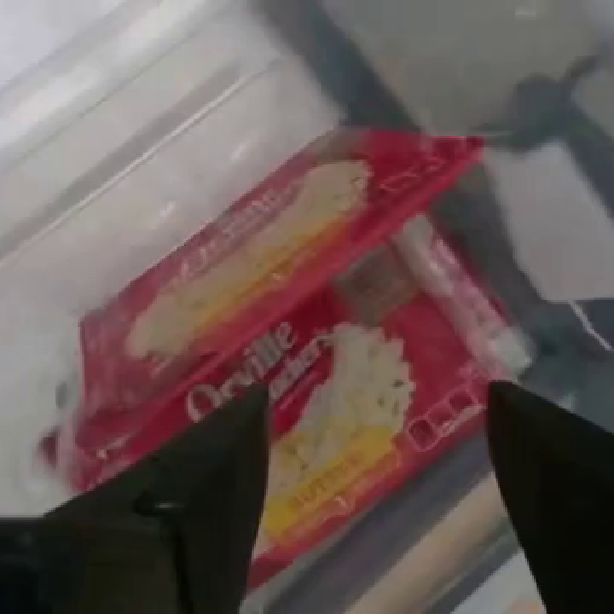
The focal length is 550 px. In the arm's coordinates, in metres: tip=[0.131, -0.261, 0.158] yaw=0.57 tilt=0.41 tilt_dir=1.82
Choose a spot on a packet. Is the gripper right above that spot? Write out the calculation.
Packet: at (289, 365)
Going straight down, the gripper lands at: (312, 365)
Error right in the image ~ -0.009 m
Error up in the image ~ 0.000 m
Image right, in the arm's axes = (cos(yaw), sin(yaw)) = (cos(0.57), sin(0.57)) = (0.842, 0.540)
Image up, in the arm's axes = (-sin(yaw), cos(yaw)) = (-0.540, 0.842)
Move = error right * image right + error up * image up = -0.009 * (0.842, 0.540) + 0.000 * (-0.540, 0.842) = (-0.008, -0.005) m
Target = tip + move = (0.131, -0.261) + (-0.008, -0.005) = (0.123, -0.266) m
Distance to move = sqrt((-0.008)**2 + (-0.005)**2) = 0.009 m
Lined up (within 0.02 m)? 0.009 < 0.02, so yes
